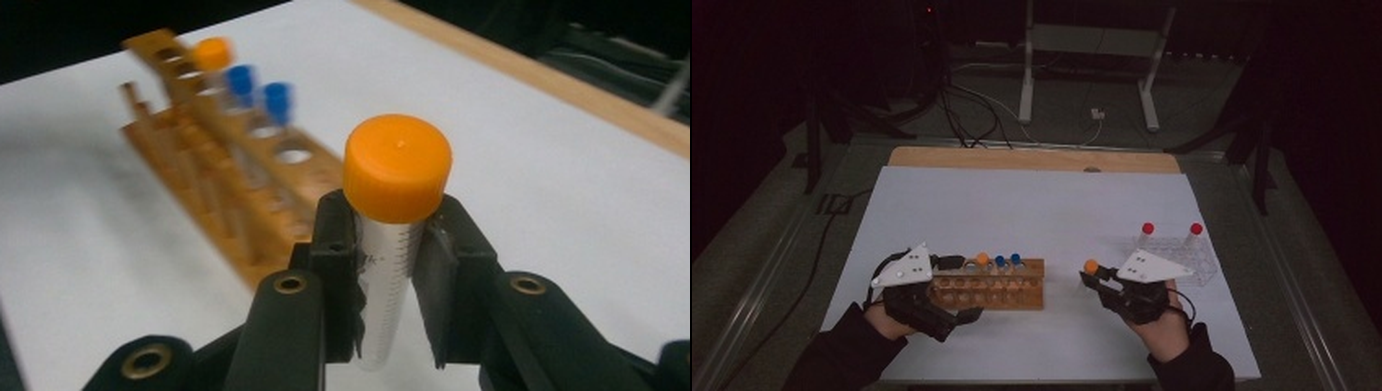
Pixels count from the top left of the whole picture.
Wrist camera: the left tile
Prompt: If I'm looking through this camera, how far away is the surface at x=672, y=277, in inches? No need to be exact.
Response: 11 in.

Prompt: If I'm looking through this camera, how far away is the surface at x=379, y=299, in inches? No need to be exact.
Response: 4 in.

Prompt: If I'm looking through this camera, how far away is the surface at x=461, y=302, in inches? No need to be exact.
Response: 3 in.

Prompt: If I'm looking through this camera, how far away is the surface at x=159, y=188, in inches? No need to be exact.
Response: 13 in.

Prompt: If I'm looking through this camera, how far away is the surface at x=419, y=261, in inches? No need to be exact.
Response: 4 in.

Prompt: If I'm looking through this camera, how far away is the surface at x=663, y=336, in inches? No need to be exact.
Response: 10 in.

